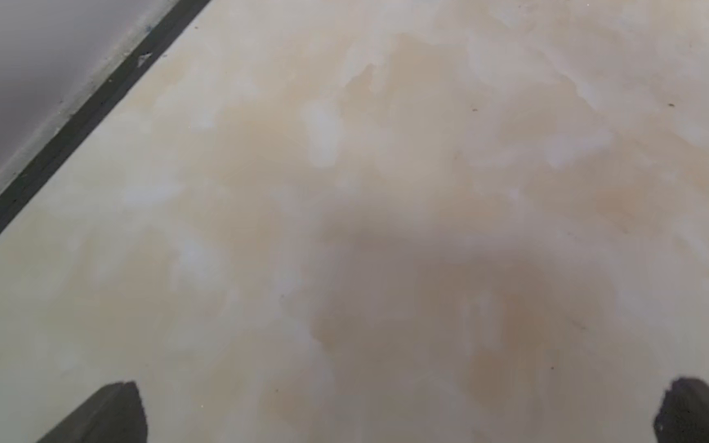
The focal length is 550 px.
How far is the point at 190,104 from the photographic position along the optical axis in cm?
20.2

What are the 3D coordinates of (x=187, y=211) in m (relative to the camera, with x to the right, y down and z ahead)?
(-0.054, -0.005, 0.188)

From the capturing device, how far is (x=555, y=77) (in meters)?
0.181

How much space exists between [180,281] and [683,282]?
0.149 meters

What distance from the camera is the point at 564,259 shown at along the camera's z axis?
163 mm

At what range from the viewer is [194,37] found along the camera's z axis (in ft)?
0.694

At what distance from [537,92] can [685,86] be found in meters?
0.050

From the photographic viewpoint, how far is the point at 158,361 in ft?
0.570

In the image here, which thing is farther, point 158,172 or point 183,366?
point 158,172

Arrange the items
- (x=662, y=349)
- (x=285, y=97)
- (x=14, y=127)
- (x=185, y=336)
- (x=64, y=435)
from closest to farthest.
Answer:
(x=64, y=435) → (x=662, y=349) → (x=185, y=336) → (x=285, y=97) → (x=14, y=127)

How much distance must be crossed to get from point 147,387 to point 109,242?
0.151ft

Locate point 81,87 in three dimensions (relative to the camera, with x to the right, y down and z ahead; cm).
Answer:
(-13.2, -6.2, 26.9)

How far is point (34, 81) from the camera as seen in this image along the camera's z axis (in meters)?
0.250

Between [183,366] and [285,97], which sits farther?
[285,97]

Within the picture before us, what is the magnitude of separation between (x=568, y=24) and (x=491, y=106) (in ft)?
0.145

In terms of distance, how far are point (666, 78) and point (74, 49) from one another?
253 millimetres

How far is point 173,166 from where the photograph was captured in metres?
0.194

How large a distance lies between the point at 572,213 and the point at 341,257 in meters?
0.072

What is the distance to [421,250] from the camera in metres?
0.171

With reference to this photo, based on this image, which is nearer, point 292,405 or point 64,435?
point 64,435

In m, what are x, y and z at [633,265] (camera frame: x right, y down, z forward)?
(0.082, 0.011, 0.160)

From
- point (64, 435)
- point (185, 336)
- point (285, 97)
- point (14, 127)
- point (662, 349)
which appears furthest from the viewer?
point (14, 127)

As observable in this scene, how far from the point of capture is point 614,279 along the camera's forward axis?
0.159 metres
